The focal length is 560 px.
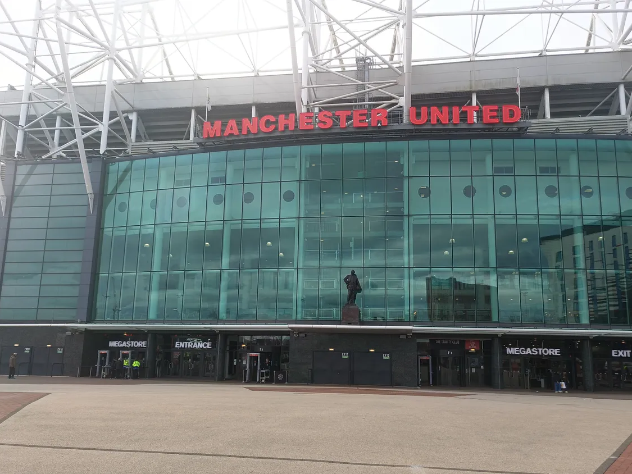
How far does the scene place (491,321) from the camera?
34991mm

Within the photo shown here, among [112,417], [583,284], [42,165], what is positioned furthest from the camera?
[42,165]

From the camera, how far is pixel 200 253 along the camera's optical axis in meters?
39.5

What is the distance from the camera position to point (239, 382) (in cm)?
3600

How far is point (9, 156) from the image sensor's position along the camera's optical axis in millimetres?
54710

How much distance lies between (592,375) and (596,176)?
12.7m

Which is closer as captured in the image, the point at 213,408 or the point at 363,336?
the point at 213,408

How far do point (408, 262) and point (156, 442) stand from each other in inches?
990

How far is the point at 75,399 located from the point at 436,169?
2609cm

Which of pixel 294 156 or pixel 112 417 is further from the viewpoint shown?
pixel 294 156

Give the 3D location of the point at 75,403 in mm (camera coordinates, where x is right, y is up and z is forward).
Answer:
(-7911, -5482, 18728)

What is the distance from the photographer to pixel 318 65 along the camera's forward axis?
134ft

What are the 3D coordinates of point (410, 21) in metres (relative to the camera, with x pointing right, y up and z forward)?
(5.81, 13.25, 34.62)

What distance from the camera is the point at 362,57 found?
44.7 m

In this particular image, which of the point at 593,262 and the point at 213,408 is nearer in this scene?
the point at 213,408

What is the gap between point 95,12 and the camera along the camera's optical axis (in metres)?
40.7

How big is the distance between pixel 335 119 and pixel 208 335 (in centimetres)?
1784

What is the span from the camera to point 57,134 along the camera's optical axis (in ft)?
158

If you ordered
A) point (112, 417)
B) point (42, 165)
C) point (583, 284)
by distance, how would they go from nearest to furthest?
point (112, 417), point (583, 284), point (42, 165)

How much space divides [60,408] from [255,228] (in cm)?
2228

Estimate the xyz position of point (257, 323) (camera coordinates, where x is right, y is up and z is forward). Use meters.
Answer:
(-3.86, -5.69, 37.11)

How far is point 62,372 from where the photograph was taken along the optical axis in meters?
40.5

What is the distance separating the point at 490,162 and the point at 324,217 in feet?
37.9
